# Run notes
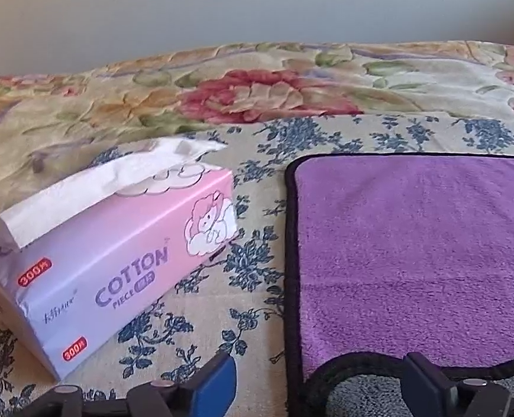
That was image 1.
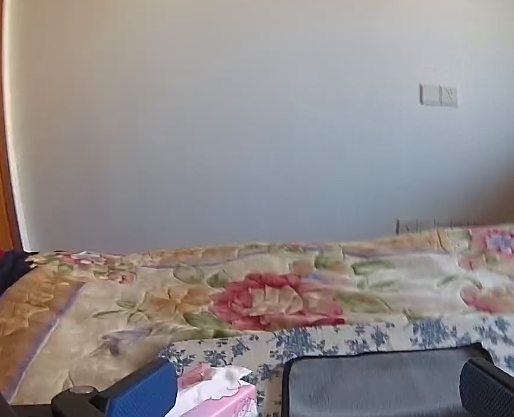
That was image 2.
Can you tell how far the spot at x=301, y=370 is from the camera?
578 mm
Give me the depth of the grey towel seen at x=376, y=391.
509 mm
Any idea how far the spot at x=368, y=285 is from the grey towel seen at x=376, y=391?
426 mm
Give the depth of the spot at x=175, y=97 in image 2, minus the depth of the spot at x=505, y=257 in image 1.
1514 mm
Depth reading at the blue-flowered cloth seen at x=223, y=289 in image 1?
260 mm
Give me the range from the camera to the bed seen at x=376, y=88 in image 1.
672 mm
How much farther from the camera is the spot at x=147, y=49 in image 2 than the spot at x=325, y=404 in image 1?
1579 mm
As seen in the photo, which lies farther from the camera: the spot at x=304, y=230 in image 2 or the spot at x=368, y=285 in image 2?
The spot at x=304, y=230 in image 2
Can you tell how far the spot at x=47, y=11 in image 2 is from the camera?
1685 mm
